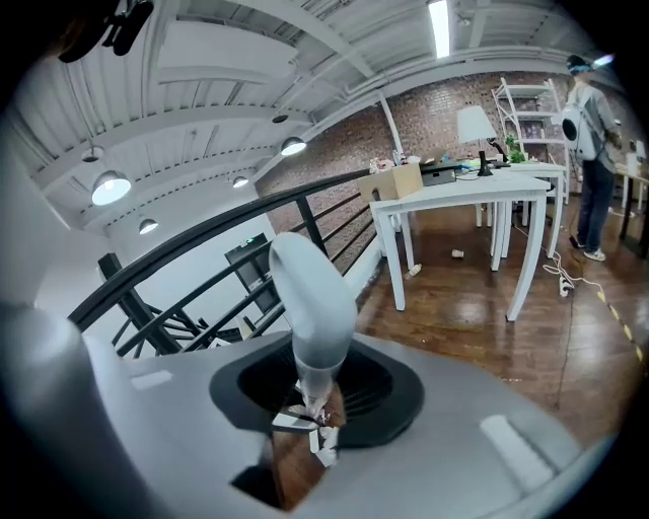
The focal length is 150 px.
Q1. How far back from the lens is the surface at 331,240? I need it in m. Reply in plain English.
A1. The estimated depth of the surface at 331,240 from the camera is 5.147 m.

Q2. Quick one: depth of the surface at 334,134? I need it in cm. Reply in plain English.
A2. In this image, the depth of the surface at 334,134 is roughly 321.7 cm.

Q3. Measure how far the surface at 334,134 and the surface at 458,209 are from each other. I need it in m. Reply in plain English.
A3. The estimated distance from the surface at 458,209 to the surface at 334,134 is 3.225 m.

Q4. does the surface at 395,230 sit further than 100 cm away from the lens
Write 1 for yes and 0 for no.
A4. 1

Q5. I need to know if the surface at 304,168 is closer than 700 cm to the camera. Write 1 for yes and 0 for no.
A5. 1

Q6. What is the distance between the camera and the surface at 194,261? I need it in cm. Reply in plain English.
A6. The surface at 194,261 appears at a camera distance of 422.8 cm.

